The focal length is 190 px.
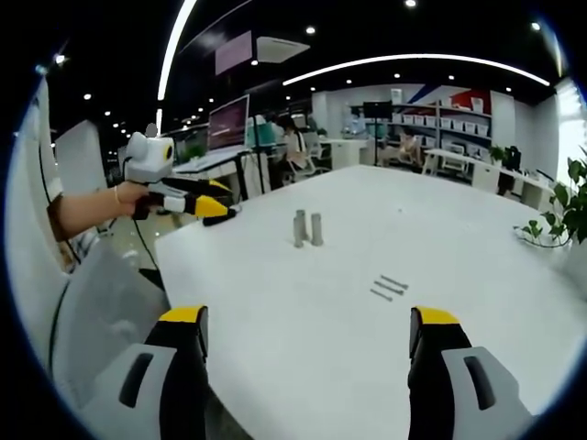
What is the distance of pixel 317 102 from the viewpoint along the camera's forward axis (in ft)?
17.528

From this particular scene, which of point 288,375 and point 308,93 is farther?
point 308,93

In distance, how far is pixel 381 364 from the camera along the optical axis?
164 mm

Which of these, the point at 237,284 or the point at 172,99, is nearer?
the point at 237,284

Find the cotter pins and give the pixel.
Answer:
[388,287]

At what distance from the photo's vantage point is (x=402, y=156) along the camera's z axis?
3771mm

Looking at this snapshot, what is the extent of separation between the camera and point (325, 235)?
43.7 centimetres

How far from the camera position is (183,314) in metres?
0.085

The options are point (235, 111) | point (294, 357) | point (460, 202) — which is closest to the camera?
point (294, 357)

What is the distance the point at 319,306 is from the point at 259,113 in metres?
2.129

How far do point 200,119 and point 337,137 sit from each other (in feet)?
13.653

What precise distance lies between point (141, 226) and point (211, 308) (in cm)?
345.3

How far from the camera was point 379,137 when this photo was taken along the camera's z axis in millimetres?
3806

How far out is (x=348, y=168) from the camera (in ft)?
3.604

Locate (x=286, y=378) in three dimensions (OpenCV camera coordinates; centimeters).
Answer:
(-1.8, 16.8, 16.3)

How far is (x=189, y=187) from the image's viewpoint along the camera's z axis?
0.286 metres

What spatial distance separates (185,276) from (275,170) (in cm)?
231.2

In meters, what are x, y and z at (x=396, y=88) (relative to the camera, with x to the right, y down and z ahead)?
(2.704, -3.933, 4.136)
